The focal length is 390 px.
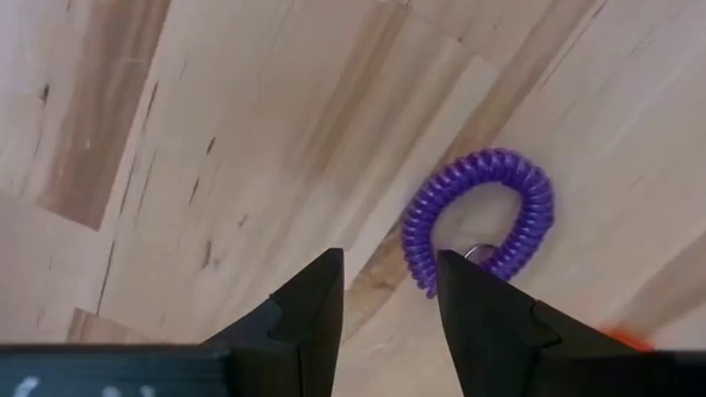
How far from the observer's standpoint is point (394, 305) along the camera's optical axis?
0.151 m

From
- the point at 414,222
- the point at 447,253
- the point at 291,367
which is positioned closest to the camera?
the point at 291,367

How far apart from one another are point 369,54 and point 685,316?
164 millimetres

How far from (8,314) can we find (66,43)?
113 millimetres

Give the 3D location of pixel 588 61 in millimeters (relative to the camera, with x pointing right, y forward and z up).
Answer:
(69, 111, 40)

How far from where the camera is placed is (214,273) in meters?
0.144

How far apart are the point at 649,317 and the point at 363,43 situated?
156mm

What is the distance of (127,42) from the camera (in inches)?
4.35

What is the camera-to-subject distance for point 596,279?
0.475 feet

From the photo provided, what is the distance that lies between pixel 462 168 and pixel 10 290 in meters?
0.172

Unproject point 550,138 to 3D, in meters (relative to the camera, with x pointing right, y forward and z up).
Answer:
(0.063, 0.122, 0.019)

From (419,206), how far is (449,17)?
5.7cm

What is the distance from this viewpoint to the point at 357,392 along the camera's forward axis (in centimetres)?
17.2

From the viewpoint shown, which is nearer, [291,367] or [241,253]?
[291,367]

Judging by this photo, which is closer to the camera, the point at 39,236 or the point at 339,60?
the point at 339,60

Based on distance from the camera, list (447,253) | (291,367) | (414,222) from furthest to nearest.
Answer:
(414,222), (447,253), (291,367)

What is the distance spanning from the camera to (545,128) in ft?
0.394

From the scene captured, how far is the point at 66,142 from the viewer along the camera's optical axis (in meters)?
0.123

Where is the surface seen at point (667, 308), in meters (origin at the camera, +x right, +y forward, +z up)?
(0.127, 0.151, -0.044)

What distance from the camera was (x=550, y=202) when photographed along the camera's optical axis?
0.125 m

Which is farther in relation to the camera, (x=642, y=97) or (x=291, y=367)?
(x=642, y=97)

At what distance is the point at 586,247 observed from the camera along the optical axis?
0.139 meters
